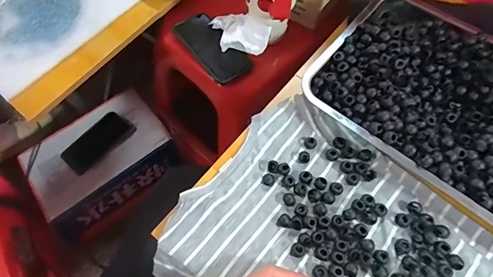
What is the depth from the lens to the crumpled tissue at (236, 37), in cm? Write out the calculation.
Edges: (209, 23), (271, 30)
Actual size across the view ≈ 11.1 cm
Size in pixels = sqrt((271 - 209)^2 + (30 - 23)^2) = 62 px
Focal length ≈ 360 px
Depth = focal length * actual size / size in pixels = 360 * 11.1 / 62 = 64.5 cm
